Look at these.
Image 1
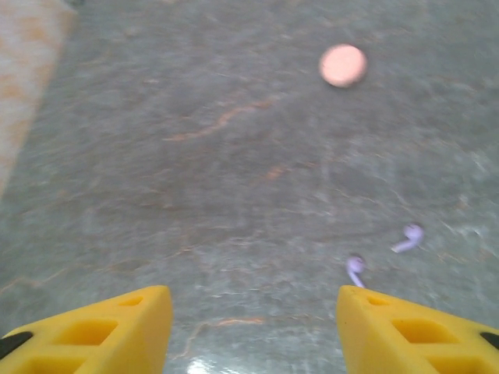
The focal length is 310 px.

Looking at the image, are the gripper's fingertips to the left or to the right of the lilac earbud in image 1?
Left
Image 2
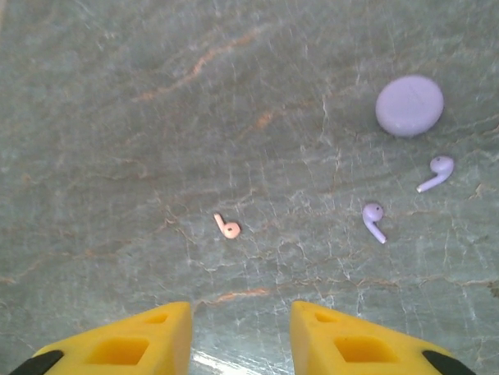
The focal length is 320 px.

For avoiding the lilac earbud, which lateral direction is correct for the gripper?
Left
